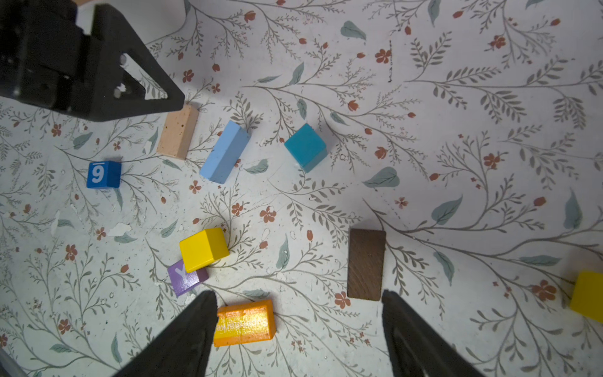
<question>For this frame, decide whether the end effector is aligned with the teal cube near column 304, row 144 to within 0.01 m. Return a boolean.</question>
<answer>False</answer>
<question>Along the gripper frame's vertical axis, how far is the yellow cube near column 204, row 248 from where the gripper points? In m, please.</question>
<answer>0.052 m down.</answer>
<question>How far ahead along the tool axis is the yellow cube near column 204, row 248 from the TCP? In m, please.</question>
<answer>0.090 m.</answer>
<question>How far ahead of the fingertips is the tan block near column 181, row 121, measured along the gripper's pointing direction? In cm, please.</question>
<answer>18.6 cm.</answer>
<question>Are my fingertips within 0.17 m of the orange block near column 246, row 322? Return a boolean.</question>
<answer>True</answer>
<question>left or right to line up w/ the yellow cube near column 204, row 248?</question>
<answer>Left.</answer>
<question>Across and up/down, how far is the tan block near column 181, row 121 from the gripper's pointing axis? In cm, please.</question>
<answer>13.4 cm to the left and 3.9 cm up.</answer>
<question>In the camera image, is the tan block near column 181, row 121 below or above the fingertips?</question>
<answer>Above.</answer>
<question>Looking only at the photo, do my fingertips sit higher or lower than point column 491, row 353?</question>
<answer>Higher.</answer>
